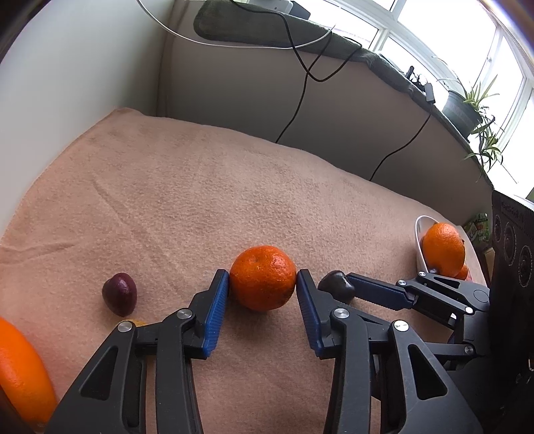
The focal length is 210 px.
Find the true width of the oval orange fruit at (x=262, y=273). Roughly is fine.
Around 37 mm across.
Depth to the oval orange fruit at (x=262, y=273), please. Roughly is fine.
Estimated at 106 mm.
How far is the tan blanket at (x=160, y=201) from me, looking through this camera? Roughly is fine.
Around 145 mm.
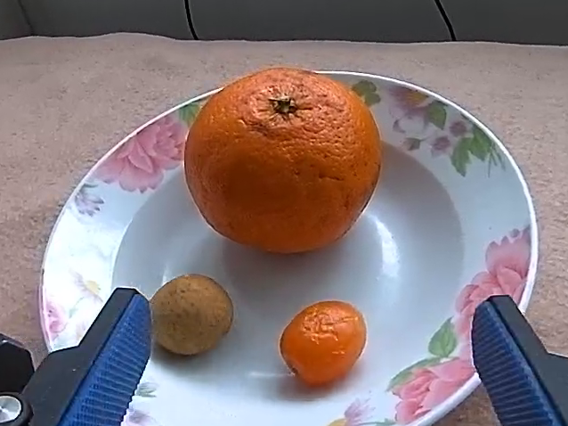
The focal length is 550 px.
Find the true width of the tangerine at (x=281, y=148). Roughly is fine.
Around 69 mm across.
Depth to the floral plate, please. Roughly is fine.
Estimated at 192 mm.
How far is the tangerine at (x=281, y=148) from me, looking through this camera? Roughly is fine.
Around 177 mm.
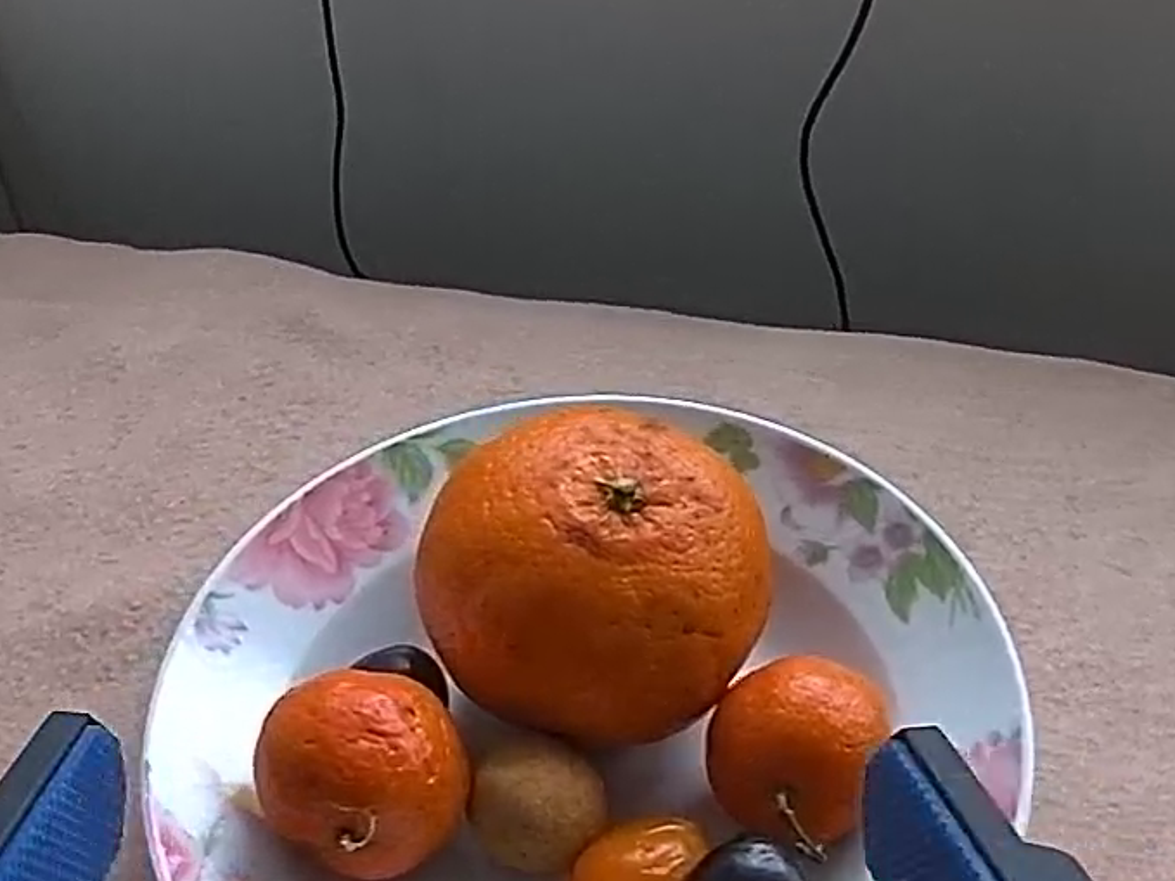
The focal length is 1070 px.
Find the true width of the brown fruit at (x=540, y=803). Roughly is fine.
Around 26 mm across.
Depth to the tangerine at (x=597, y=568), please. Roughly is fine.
Estimated at 192 mm.
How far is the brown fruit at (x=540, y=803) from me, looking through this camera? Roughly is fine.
Around 189 mm.
